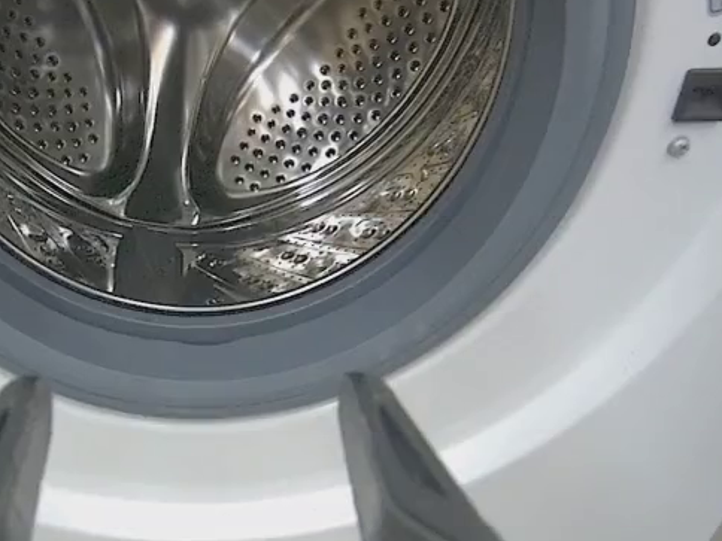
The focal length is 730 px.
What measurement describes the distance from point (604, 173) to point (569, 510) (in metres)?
0.205

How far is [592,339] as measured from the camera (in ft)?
1.322

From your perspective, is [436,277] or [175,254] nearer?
[436,277]

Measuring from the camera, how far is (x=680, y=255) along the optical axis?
0.384m

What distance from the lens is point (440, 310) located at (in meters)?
0.375

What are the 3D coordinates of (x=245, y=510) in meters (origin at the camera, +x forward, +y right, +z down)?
(0.422, -0.068, 0.144)

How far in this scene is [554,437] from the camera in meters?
0.408

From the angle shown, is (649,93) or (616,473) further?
(616,473)

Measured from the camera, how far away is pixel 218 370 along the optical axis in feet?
1.277

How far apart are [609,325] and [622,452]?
7.8cm

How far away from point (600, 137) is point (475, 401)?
0.152 metres

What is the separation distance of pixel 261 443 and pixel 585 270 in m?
0.189

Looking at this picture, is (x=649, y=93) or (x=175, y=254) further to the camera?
(x=175, y=254)

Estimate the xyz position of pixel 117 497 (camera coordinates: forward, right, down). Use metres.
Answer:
(0.405, -0.143, 0.134)

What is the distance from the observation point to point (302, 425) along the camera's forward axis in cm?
40.4

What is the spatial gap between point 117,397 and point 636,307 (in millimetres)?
267

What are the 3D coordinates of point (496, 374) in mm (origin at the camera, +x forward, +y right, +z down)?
(408, 69, 57)

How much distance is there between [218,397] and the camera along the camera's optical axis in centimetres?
38.2

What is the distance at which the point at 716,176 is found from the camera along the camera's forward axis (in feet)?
1.198

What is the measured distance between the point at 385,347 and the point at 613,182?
0.127m

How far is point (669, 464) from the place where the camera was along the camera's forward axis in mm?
438
